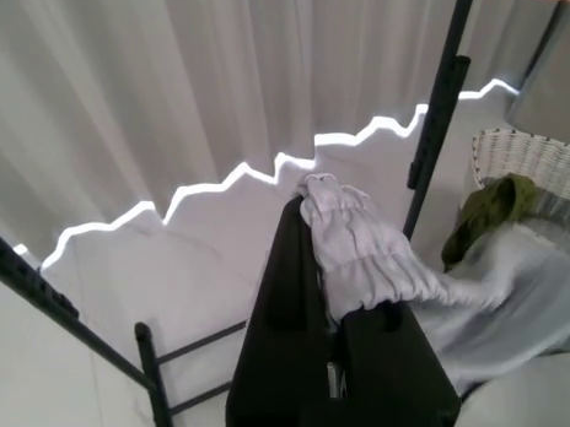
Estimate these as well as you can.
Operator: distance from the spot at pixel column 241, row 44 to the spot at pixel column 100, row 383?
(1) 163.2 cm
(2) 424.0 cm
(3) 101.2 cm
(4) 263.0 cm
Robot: (3) 101.2 cm
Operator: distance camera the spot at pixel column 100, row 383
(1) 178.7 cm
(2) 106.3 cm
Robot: (2) 106.3 cm
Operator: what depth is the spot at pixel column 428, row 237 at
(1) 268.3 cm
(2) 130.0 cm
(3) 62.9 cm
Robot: (2) 130.0 cm
